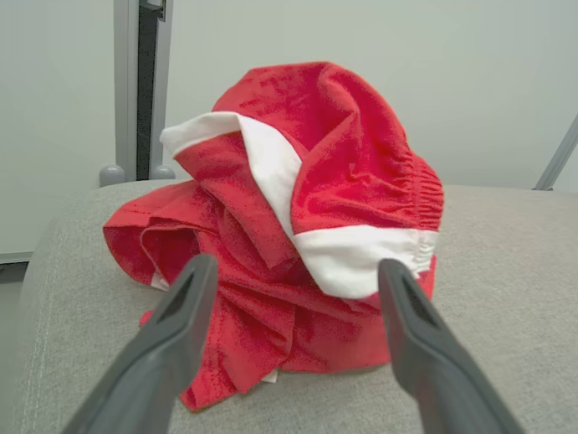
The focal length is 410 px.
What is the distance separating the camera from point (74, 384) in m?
0.223

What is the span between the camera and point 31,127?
0.608 metres

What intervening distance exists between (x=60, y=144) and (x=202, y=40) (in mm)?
268

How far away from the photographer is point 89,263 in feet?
1.023

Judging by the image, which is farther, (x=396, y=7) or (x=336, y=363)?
(x=396, y=7)

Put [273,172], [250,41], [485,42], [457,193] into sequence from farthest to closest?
1. [485,42]
2. [250,41]
3. [457,193]
4. [273,172]

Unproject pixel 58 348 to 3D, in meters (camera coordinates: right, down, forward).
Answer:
(-0.142, 0.081, 0.246)

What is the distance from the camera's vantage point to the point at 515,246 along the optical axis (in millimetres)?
432

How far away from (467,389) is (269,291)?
14.7 cm

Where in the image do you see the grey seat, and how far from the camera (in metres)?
(562, 351), 0.295 metres

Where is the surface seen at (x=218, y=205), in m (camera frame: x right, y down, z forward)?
(-0.039, -0.006, 0.227)

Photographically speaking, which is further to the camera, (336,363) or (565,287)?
(565,287)

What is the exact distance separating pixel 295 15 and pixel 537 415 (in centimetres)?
63.4

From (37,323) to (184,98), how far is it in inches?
18.87

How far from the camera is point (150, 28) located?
0.608 m

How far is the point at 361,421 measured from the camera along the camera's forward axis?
21.4cm

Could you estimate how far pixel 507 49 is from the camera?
2.841 feet

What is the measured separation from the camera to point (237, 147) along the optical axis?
21.0 centimetres
